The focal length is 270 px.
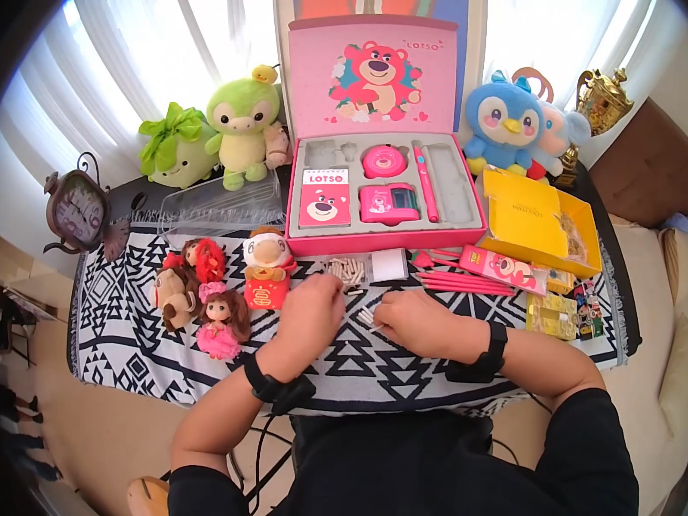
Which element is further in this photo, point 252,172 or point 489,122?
point 252,172

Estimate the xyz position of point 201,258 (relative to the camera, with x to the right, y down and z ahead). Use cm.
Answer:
(-25.1, -0.2, 41.6)

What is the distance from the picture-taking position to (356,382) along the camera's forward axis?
363mm

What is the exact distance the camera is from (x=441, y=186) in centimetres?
43.5

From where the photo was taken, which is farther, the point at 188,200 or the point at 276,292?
the point at 188,200

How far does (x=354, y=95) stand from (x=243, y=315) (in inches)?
17.22

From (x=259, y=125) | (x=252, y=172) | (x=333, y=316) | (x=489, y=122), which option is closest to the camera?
(x=333, y=316)

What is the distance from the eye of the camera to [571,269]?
13.77 inches

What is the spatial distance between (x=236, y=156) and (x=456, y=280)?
48.8cm

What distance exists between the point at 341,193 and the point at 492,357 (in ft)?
1.11

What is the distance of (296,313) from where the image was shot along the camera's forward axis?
0.32 metres

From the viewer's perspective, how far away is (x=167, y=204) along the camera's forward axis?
0.53 meters

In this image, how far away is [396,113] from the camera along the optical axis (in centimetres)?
45.1

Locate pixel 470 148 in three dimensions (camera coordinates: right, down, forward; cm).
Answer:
(24.4, -22.0, 44.7)

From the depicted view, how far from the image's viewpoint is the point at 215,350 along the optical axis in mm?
355

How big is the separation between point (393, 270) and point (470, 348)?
0.571 feet

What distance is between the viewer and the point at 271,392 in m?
0.30

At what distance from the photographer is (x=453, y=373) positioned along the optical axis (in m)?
0.32

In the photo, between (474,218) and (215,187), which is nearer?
(474,218)

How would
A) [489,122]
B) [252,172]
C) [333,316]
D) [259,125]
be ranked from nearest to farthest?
[333,316] → [489,122] → [259,125] → [252,172]

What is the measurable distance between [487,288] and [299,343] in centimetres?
31.8

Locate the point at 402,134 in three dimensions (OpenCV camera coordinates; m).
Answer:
(0.109, -0.244, 0.472)

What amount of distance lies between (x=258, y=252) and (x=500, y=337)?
0.35 m
